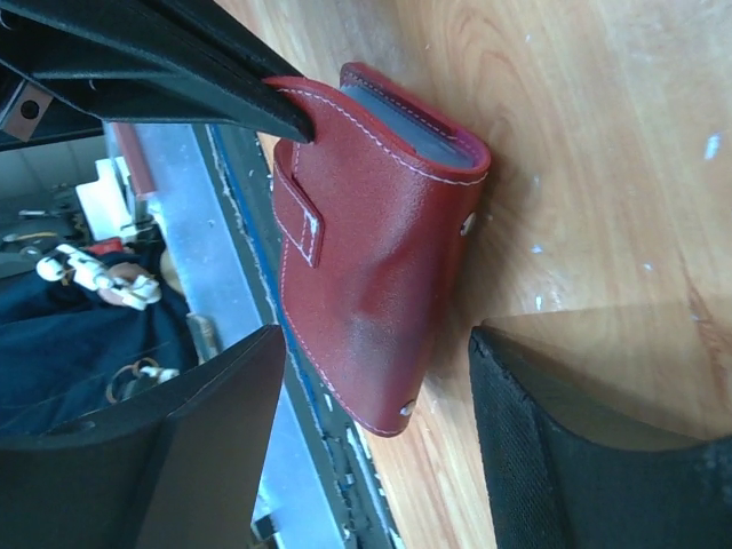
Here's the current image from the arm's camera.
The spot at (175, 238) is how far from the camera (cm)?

Roughly 65.8 centimeters.

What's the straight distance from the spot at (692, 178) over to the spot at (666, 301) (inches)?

About 1.0 inches.

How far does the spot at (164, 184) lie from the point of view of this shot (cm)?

Estimated at 59.5 centimeters.

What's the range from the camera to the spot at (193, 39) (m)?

I'd estimate 0.125 meters.

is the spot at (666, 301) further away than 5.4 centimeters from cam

yes

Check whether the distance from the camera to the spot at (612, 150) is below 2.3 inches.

no

